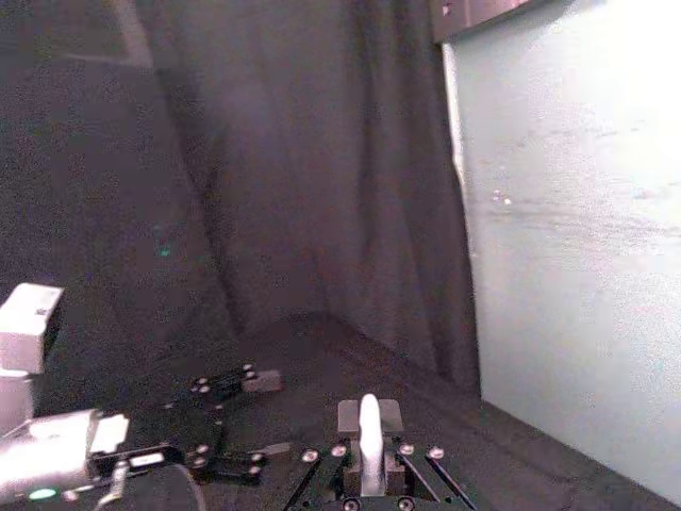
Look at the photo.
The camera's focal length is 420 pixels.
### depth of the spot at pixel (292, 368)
~66.0 cm.

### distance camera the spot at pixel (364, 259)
~87.7 cm.

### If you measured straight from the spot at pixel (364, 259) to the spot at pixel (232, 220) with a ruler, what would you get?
~27.8 cm.

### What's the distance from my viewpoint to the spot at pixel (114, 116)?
~66.9 cm.

